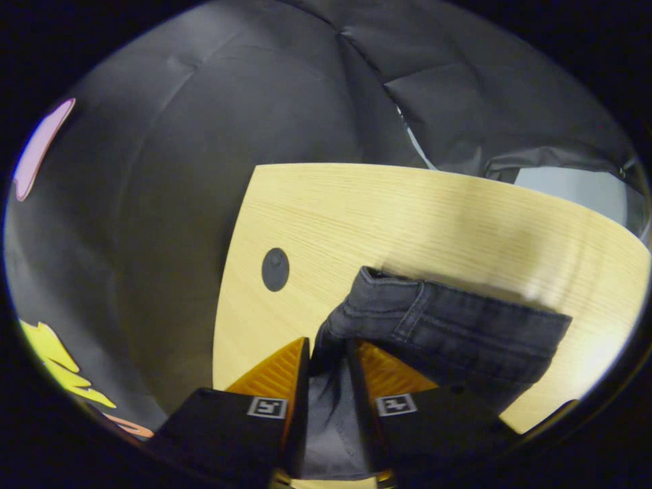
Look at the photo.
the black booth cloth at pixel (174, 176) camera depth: 24.7 cm.
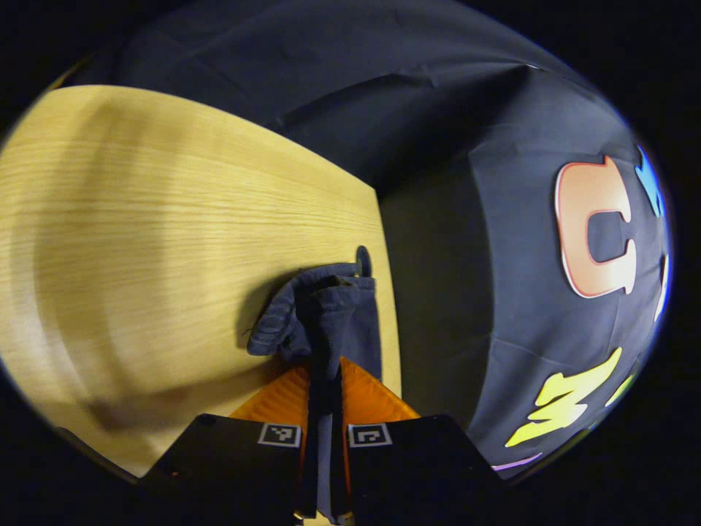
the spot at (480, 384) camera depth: 32.3 cm.
